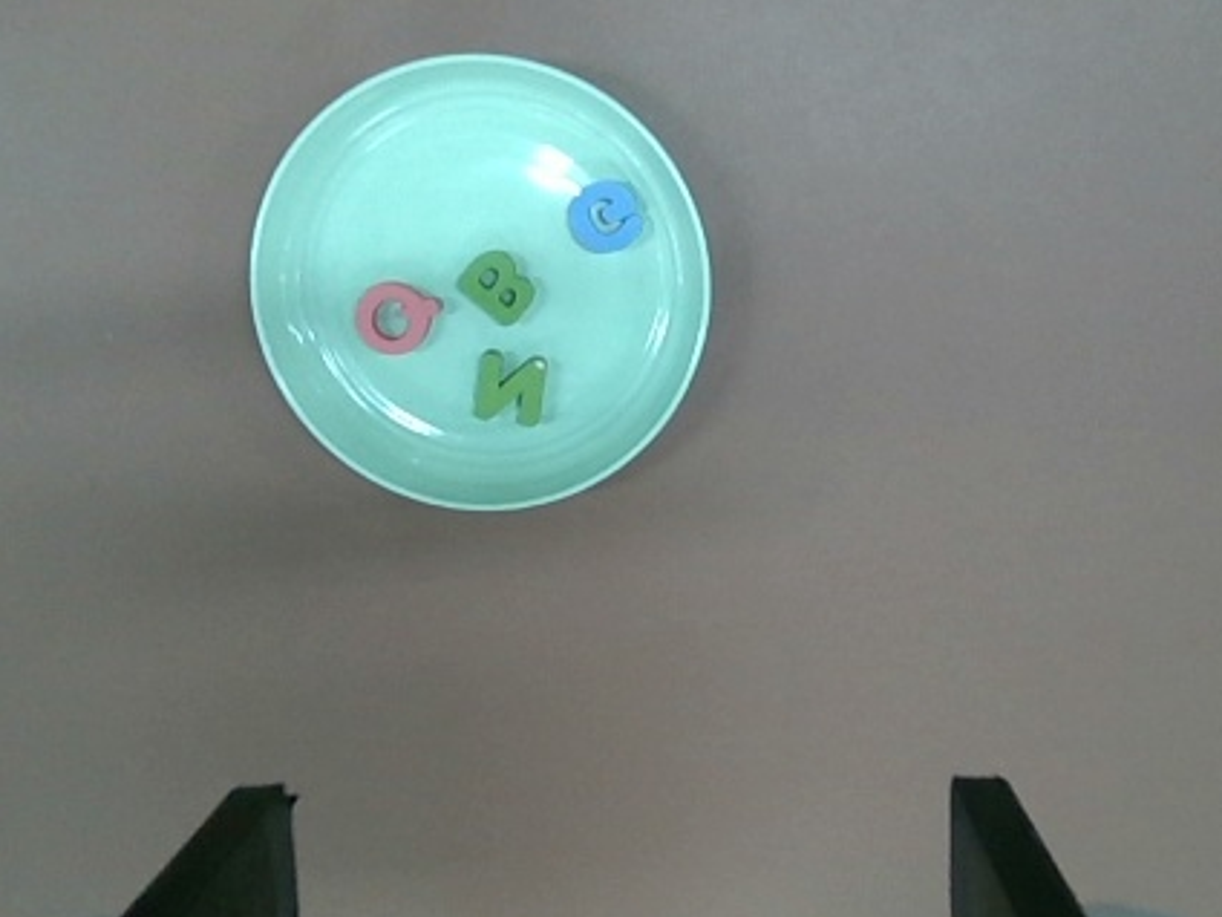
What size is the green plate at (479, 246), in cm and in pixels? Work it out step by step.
True span ≈ 19.7 cm
Opposite edges: (252, 282), (710, 282)
Apparent span = 710 - 252 = 458 px
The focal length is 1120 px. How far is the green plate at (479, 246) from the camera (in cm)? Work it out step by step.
Depth = focal length · true span / apparent span = 1120 · 19.7 / 458 = 48.2 cm
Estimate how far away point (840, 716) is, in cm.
55.8
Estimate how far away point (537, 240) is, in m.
0.50
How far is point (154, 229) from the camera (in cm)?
49.7
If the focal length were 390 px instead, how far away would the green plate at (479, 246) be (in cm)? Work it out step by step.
Depth = focal length · true span / apparent span = 390 · 19.7 / 458 = 16.8 cm
